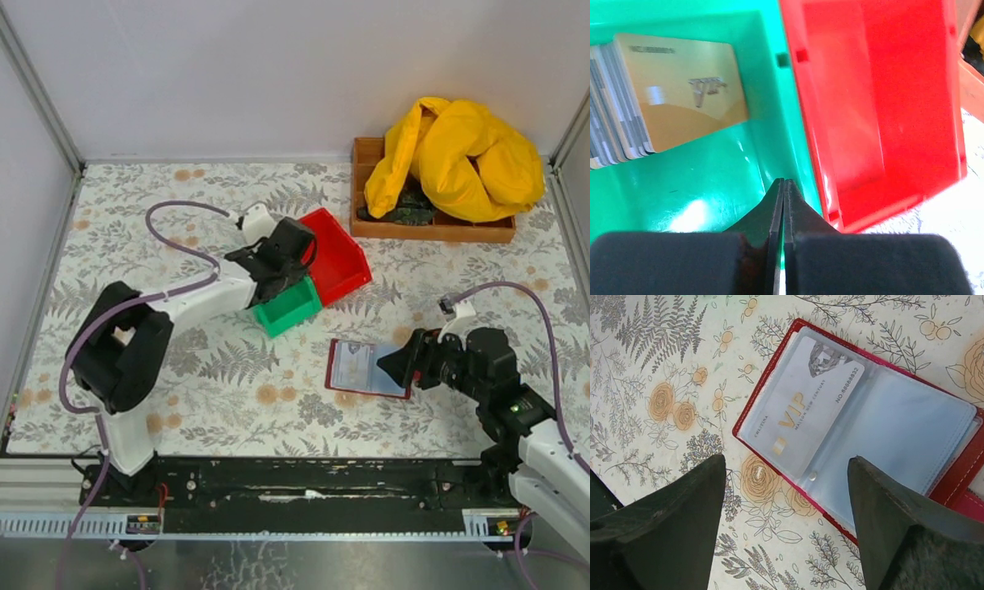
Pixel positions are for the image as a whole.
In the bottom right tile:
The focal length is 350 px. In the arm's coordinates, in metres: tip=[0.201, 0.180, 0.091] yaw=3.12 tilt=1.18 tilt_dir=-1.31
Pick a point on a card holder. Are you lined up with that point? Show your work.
Card holder: pixel (918, 425)
Spot straight below the gripper: (865, 474)
Error right in the picture ≈ 0.038 m
Error up in the picture ≈ 0.025 m
Picture right, in the arm's axes = (cos(yaw), sin(yaw)) = (cos(3.12), sin(3.12)) = (-1.000, 0.022)
Picture up, in the arm's axes = (-sin(yaw), cos(yaw)) = (-0.022, -1.000)
Move = error right × picture right + error up × picture up = 0.038 × (-1.000, 0.022) + 0.025 × (-0.022, -1.000) = (-0.039, -0.024) m
Goal = tip + move = (0.201, 0.180) + (-0.039, -0.024) = (0.162, 0.156) m
Distance to move = √((-0.039)² + (-0.024)²) = 0.046 m
Lined up (within 0.02 m)? 0.046 ≥ 0.02, so no
